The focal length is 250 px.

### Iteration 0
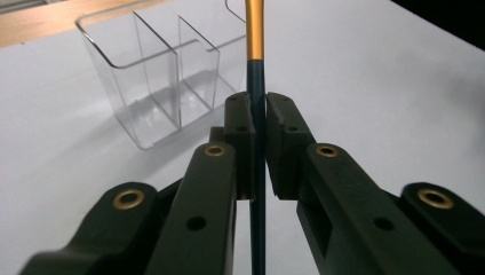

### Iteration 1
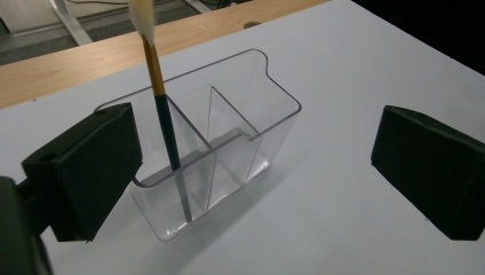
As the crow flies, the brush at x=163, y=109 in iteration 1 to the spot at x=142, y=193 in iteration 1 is 58 mm.
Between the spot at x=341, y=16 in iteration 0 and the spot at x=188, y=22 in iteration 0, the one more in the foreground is the spot at x=188, y=22 in iteration 0.
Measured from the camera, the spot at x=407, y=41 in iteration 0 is 432 mm away.
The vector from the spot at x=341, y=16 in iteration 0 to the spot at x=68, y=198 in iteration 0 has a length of 480 mm.
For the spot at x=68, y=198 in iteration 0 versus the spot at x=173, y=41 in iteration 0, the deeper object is the spot at x=173, y=41 in iteration 0.
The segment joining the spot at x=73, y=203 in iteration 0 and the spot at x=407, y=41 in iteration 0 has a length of 534 mm.
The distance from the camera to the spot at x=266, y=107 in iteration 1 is 219 mm.
